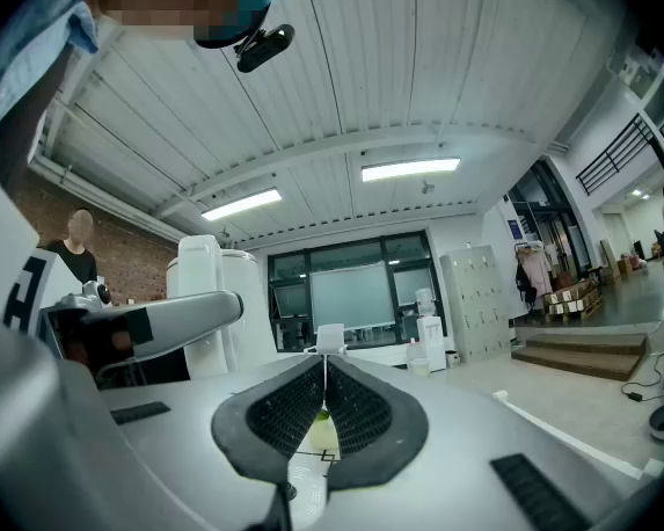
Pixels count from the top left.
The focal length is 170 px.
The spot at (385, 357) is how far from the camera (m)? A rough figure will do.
2.8 metres.

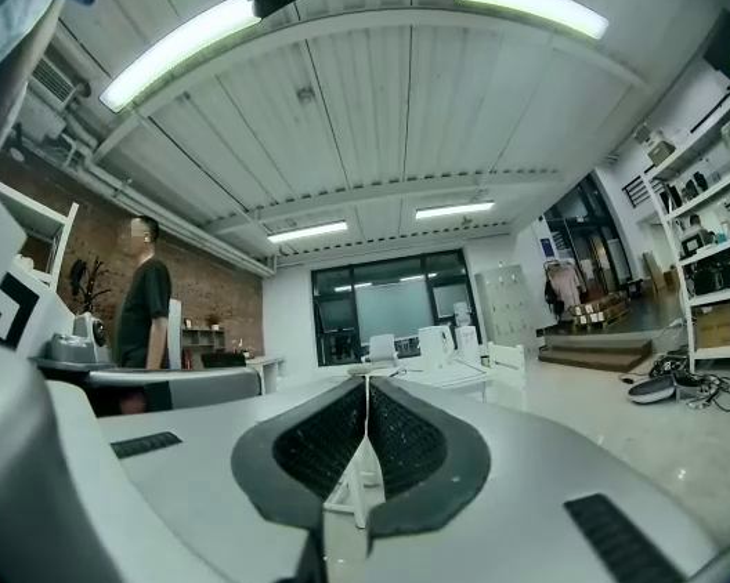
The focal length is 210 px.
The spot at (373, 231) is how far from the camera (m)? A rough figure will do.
3.9 metres.

